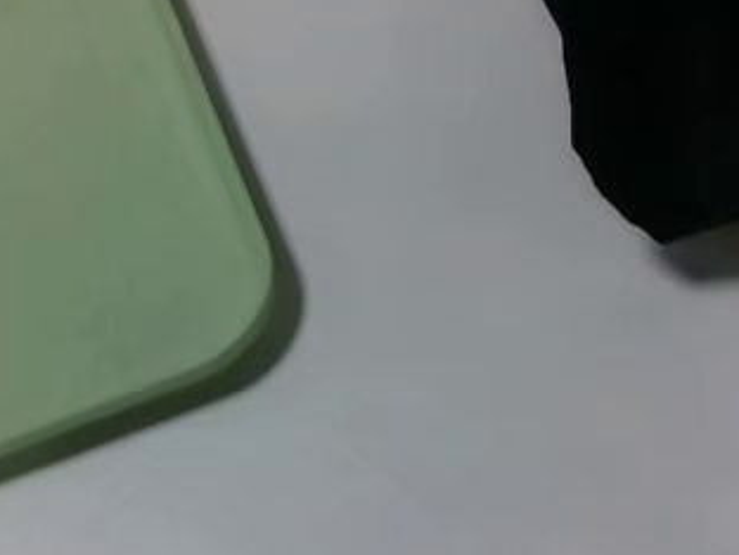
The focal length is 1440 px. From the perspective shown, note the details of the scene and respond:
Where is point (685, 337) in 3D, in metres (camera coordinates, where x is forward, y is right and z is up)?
(0.387, 0.083, -0.016)

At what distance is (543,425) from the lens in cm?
37.8

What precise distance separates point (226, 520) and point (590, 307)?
11.4 centimetres

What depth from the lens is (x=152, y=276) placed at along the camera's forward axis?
41.1 centimetres

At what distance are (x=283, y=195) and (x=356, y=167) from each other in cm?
2.3

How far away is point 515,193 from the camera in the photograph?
41.8cm

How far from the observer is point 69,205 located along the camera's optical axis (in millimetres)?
428

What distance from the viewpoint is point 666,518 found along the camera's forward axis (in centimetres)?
36.1

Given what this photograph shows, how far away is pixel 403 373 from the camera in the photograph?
391mm

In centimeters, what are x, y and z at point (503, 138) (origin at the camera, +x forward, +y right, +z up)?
(42.8, 3.9, 4.1)

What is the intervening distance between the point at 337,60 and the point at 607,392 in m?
0.140

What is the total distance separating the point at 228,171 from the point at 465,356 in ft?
0.296

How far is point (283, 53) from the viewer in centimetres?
45.6

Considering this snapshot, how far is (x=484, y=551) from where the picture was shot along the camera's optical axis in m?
0.362

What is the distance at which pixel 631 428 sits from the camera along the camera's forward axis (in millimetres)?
375

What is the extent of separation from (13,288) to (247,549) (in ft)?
0.357

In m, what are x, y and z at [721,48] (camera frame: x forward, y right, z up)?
(0.406, 0.096, 0.062)
